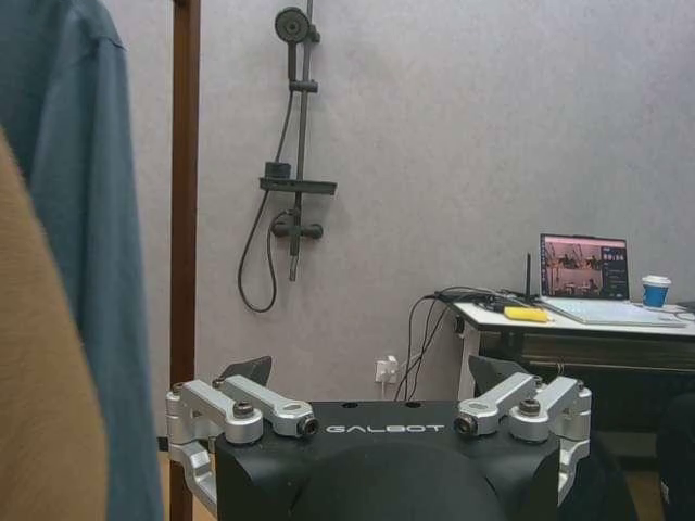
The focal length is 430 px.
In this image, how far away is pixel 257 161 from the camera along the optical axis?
1624mm

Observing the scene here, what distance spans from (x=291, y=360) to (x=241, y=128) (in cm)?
92.3

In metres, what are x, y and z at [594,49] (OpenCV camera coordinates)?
(0.934, -0.829, 1.622)

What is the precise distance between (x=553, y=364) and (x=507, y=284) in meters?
0.533

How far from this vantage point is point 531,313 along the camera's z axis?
1268 millimetres

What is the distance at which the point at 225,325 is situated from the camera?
5.553 ft

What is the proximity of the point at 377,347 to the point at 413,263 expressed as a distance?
370mm

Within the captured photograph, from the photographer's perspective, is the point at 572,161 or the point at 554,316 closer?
the point at 554,316

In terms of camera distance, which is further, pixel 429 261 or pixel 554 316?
pixel 429 261

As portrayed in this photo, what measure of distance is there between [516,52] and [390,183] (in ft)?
2.250

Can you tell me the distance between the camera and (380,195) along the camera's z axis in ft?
5.439

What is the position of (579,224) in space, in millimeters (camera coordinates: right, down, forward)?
(914, -167, 1699)

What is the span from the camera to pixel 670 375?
128.9 cm

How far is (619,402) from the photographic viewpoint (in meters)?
1.318

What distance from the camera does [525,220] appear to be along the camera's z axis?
1.689 m

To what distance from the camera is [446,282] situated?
5.599ft

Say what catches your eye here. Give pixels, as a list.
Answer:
- garment [81,217]
- tan coat [45,414]
